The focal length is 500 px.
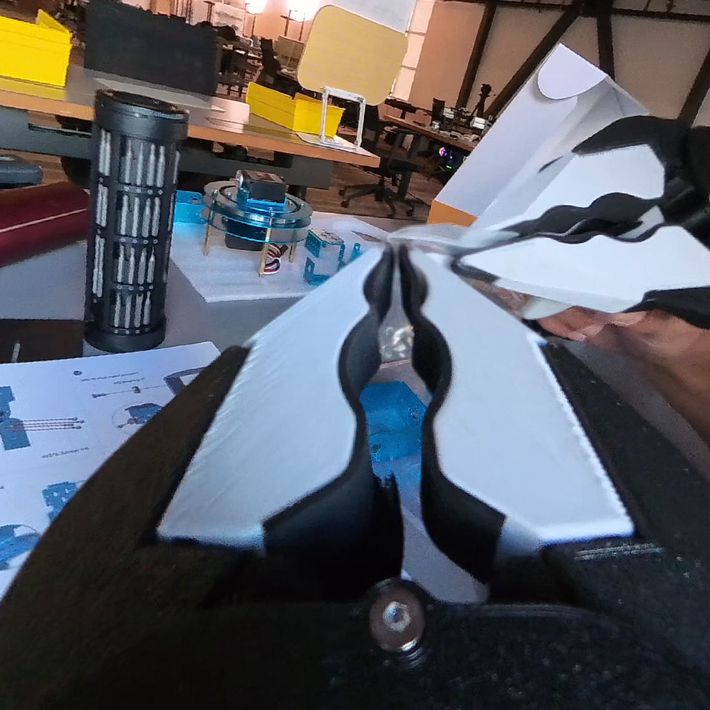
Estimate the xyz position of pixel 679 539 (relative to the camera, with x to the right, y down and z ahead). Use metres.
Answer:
(0.041, 0.023, 0.062)

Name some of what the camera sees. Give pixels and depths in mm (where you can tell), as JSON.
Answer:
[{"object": "small clear plastic bag", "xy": [424, 234]}, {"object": "black cylindrical bit holder", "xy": [134, 222], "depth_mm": 349}, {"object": "round blue assembly", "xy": [257, 209], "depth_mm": 531}, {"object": "blue plate", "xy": [389, 415], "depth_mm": 404}, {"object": "open white box", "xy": [537, 138], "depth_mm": 649}]

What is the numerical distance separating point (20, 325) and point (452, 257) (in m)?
0.367

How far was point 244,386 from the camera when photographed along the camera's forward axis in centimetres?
8.9

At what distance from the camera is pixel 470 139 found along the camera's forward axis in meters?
4.159

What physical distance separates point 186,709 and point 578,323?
0.238m

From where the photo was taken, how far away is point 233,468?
76mm

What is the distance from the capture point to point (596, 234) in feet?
0.515

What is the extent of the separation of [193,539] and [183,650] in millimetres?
15

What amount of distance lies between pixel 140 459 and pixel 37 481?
247 mm

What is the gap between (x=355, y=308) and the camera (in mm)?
104

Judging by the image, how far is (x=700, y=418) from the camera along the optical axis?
344 mm

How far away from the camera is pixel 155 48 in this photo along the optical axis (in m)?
1.868

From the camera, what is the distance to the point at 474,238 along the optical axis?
15.3 centimetres

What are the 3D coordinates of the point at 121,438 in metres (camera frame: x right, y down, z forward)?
(-0.136, 0.046, 0.323)
